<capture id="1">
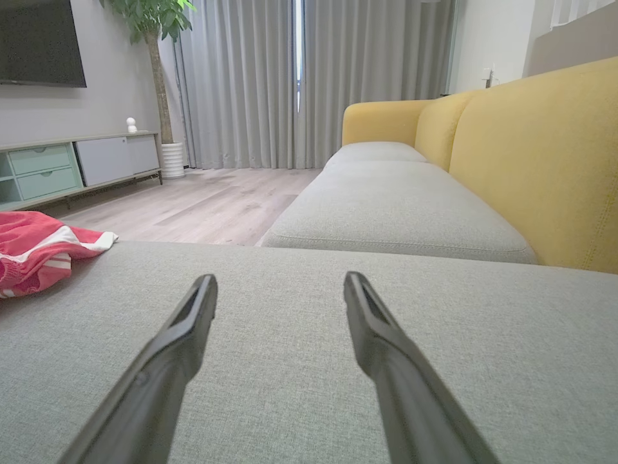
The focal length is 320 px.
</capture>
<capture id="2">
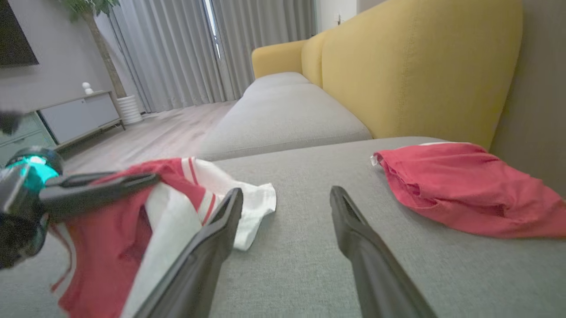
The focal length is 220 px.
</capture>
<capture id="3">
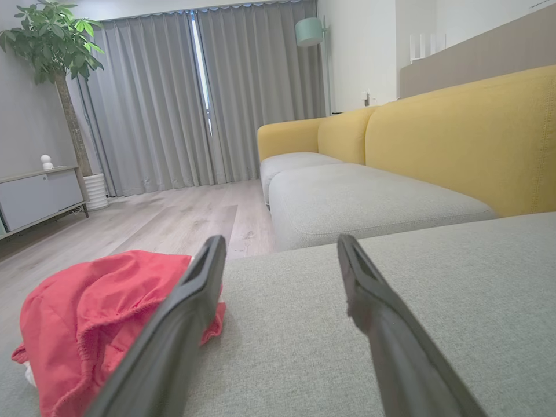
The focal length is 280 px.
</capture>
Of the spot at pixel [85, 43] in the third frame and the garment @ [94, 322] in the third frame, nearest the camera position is the garment @ [94, 322] in the third frame.
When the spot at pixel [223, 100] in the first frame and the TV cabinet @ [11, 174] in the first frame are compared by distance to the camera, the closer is the TV cabinet @ [11, 174] in the first frame.
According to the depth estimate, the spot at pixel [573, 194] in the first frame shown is 60 cm from the camera.
